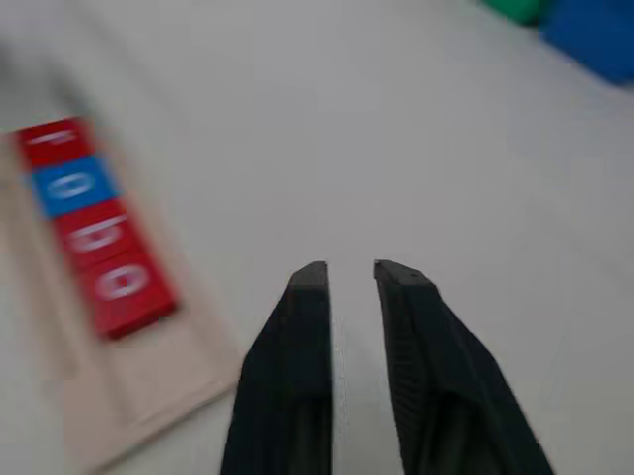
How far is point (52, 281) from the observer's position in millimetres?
159

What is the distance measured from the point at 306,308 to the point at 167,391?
9.5 cm

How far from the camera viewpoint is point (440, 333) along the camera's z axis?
6.7 cm

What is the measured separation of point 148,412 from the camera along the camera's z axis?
136mm

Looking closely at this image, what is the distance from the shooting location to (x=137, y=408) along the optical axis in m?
0.137

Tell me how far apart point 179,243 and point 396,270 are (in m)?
0.117

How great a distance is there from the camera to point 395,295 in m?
0.077

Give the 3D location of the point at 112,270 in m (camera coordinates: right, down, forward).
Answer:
(-0.082, 0.014, 0.159)

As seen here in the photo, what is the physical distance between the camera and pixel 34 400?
0.135 m

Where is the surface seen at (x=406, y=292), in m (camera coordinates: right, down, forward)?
(0.018, 0.011, 0.075)

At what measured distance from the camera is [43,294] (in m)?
0.156

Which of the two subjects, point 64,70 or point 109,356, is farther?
point 64,70

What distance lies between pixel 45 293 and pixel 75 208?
0.039 meters

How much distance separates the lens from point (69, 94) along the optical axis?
0.700 feet

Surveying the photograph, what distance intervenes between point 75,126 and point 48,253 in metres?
0.070

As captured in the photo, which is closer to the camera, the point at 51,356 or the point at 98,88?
the point at 51,356

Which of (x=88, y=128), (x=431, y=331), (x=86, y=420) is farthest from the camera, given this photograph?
(x=88, y=128)

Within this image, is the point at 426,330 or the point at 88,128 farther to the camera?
the point at 88,128

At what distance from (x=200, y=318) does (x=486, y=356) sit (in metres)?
0.120

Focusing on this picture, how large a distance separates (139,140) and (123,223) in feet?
0.184

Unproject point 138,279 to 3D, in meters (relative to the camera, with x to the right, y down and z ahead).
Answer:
(-0.071, 0.017, 0.159)

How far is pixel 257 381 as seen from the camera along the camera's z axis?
6.3 centimetres

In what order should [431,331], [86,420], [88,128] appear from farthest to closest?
[88,128]
[86,420]
[431,331]
